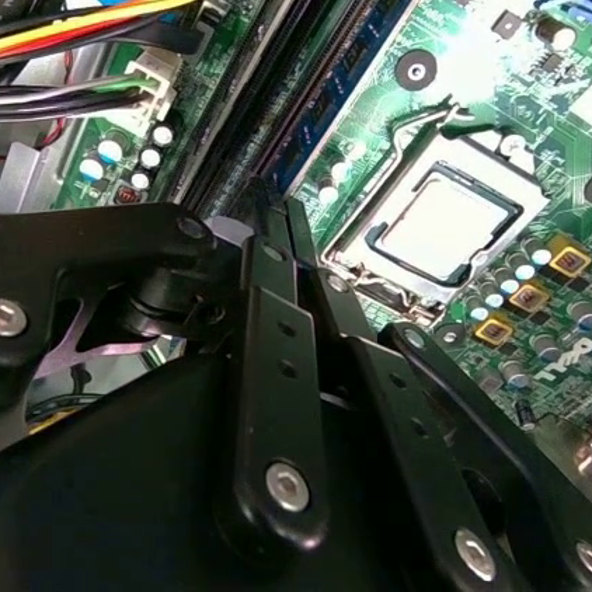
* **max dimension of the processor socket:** 7.0 centimetres.
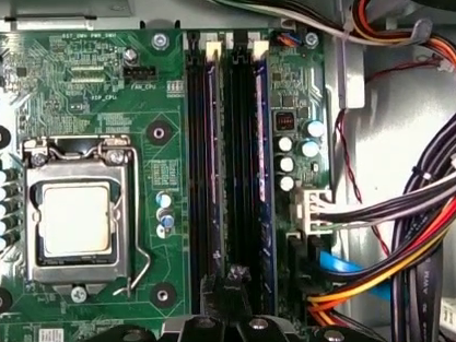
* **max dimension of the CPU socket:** 6.8 centimetres.
